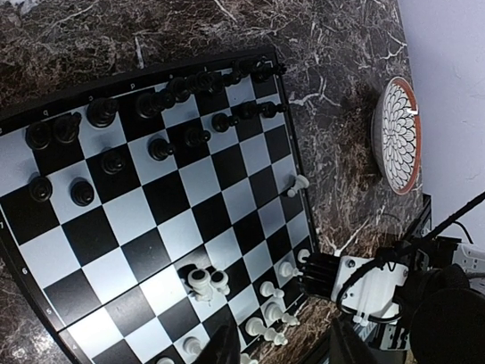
Need the left-right offset of the black chessmen at [102, 110] wrt the fingertips.
11.1 centimeters to the left
Need the left-right offset of the small white chessman at [274, 313] wrt the fingertips.
0.7 centimeters to the left
Need the left-right offset of the white chessmen at [301, 182] wrt the fingertips.
2.1 centimeters to the right
Distance of the black chessmen at [102, 110] from the lens?
About 16.5 centimeters
wrist view, fingers at the black chessmen at [102, 110], up or down?
Up
In the direction the gripper is pointing, how far off is the white chessmen at [301, 182]?
About 21.5 centimeters
After a 8 centimeters push forward along its pointing axis, is the end effector still shy of the small white chessman at [274, 313]?
Yes
